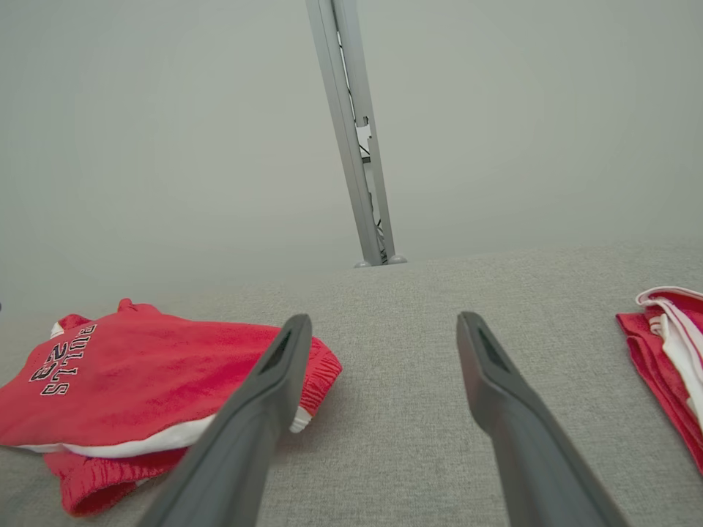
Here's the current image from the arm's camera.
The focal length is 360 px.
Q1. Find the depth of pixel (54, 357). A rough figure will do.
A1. 29 centimeters

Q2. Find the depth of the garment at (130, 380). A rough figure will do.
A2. 24 centimeters

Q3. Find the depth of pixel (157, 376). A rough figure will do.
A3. 23 centimeters

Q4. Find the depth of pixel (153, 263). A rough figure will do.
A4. 79 centimeters

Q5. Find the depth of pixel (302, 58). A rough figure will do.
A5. 60 centimeters

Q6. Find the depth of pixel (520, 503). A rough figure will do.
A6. 6 centimeters

